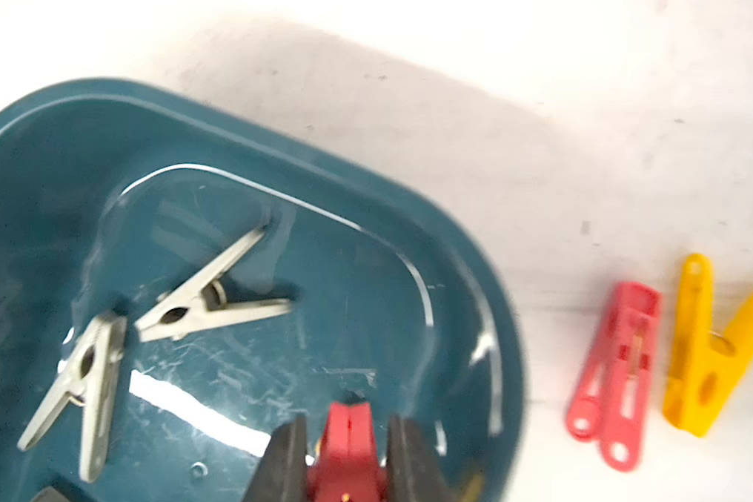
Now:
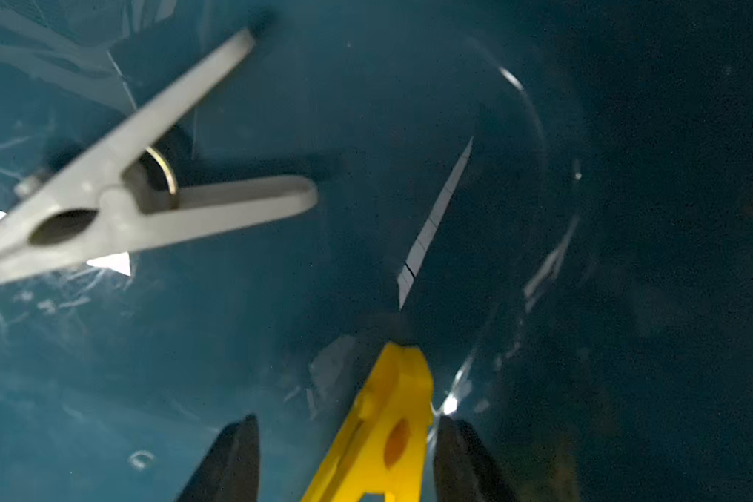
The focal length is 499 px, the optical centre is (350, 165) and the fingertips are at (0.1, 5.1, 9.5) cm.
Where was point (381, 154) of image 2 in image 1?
[326, 286]
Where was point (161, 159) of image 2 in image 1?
[219, 286]
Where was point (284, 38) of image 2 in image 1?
[278, 231]
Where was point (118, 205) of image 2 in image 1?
[198, 306]
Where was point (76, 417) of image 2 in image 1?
[168, 434]
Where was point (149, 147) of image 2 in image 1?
[214, 279]
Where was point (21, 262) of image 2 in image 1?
[155, 331]
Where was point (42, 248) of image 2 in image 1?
[164, 325]
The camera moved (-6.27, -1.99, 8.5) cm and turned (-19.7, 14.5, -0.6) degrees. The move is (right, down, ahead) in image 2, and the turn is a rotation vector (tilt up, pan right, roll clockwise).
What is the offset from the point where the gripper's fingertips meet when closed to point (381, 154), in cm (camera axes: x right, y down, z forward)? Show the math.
Match in image 1: (326, 286)
Lens distortion: small
With the camera's turn undone = (326, 286) rotated by (19.7, -14.5, 0.6) degrees = (195, 112)
Parallax in x = 195 - 381 = -186 px
Pixels from centre = 195 - 350 = -155 px
Depth = (focal length * move right - pixels from centre * move ahead) / parallax = (499 * (-6.27) - (-155) * 8.5) / (-186) = (-3128.73 - (-1317.5)) / (-186) = -1811.23 / (-186) = 9.7 cm
Right of the camera = (x - centre x) * depth / focal length = (381 - 350) * 9.7 / 499 = 0.6 cm
Down from the camera = (y - centre y) * depth / focal length = (154 - 165) * 9.7 / 499 = -0.2 cm
From the fingertips = (right, down, depth) - fingertips = (0.6, -0.2, 9.7) - (0.1, 5.1, 9.5) = (0.5, -5.3, 0.2) cm
Between the fingers? no
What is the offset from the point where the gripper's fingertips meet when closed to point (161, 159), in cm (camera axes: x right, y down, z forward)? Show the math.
Match in image 1: (219, 286)
Lens distortion: small
With the camera's turn undone = (219, 286) rotated by (19.7, -14.5, 0.6) degrees = (75, 112)
Parallax in x = 75 - 161 = -86 px
Pixels from centre = 75 - 350 = -275 px
Depth = (focal length * move right - pixels from centre * move ahead) / parallax = (499 * (-6.27) - (-275) * 8.5) / (-86) = (-3128.73 - (-2337.5)) / (-86) = -791.23 / (-86) = 9.2 cm
Right of the camera = (x - centre x) * depth / focal length = (161 - 350) * 9.2 / 499 = -3.5 cm
Down from the camera = (y - centre y) * depth / focal length = (159 - 165) * 9.2 / 499 = -0.1 cm
From the fingertips = (right, down, depth) - fingertips = (-3.5, -0.1, 9.2) - (0.1, 5.1, 9.5) = (-3.6, -5.2, -0.3) cm
Between the fingers? no
